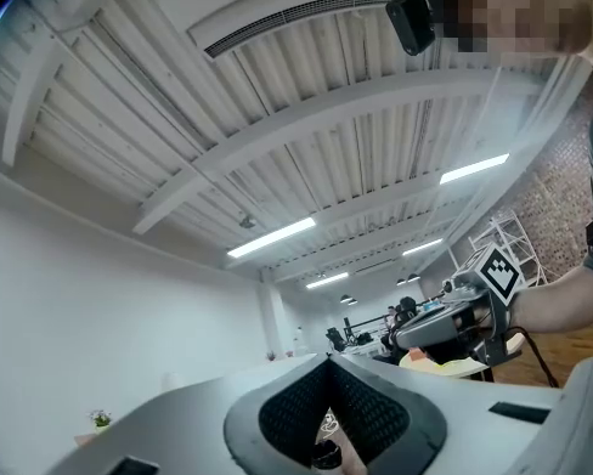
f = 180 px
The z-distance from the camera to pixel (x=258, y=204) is 247.2 cm.
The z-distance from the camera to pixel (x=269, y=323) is 376.8 cm.
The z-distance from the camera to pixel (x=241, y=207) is 244.6 cm.
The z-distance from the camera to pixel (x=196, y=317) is 235.8 cm.
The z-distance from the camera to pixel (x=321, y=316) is 449.9 cm.
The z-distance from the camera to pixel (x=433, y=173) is 233.3 cm.
